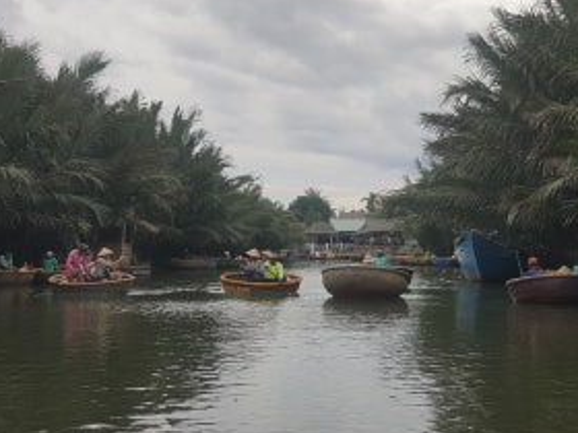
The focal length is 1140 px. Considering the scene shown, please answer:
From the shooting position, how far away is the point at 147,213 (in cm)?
5541

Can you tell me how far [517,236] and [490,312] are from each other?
48.7 feet

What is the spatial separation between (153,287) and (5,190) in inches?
276

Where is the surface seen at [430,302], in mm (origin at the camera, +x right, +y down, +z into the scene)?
(3827, 2305, 30864)

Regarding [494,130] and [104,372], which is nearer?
[104,372]

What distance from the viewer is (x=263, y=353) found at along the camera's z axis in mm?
16355

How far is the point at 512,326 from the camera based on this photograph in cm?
2124

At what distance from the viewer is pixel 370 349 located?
17244 mm

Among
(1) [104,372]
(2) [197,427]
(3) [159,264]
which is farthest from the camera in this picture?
(3) [159,264]

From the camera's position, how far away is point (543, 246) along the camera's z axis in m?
39.3

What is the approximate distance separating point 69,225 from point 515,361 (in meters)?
28.6

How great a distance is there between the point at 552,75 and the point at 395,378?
80.0 feet

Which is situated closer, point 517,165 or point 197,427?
point 197,427

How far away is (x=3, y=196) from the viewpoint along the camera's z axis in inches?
1421

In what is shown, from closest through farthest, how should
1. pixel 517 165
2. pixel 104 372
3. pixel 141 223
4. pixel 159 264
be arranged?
pixel 104 372
pixel 517 165
pixel 141 223
pixel 159 264

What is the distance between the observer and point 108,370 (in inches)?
552

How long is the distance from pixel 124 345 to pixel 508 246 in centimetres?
2659

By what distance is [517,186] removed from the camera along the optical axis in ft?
122

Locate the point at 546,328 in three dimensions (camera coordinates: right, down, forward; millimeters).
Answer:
(4628, 2019, 20514)

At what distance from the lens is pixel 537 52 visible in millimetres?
35972

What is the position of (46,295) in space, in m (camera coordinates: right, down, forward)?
(-6.63, 2.16, 31.65)

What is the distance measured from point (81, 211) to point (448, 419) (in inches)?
1321

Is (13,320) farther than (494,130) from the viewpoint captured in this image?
No
